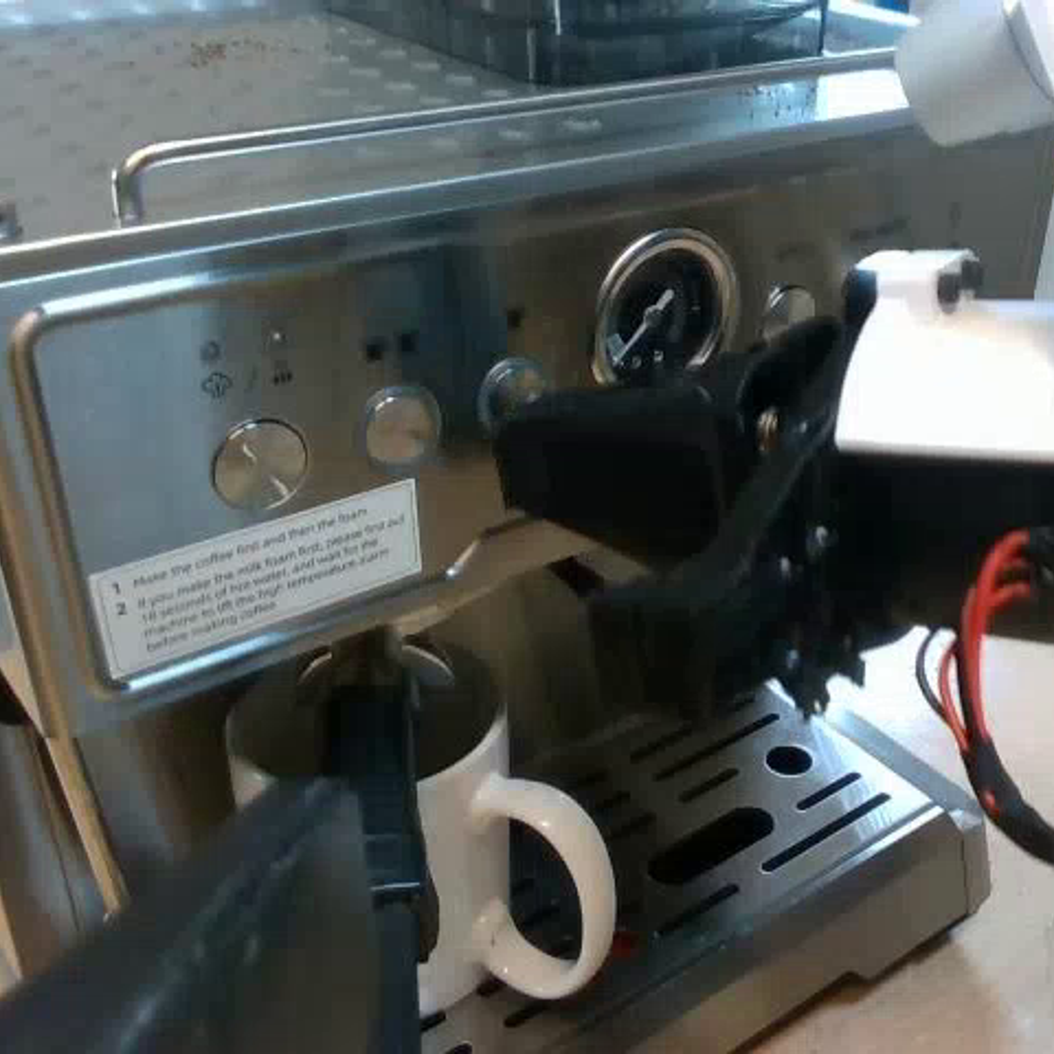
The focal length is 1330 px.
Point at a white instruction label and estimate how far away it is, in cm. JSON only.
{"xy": [255, 582], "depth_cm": 27.5}
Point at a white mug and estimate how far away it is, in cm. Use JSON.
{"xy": [460, 769], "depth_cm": 37.4}
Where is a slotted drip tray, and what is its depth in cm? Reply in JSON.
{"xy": [859, 824], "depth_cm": 49.8}
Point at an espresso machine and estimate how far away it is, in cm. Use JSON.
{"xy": [178, 374], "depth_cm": 24.5}
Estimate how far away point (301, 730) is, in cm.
37.8
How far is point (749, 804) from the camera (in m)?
0.504
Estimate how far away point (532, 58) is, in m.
0.343
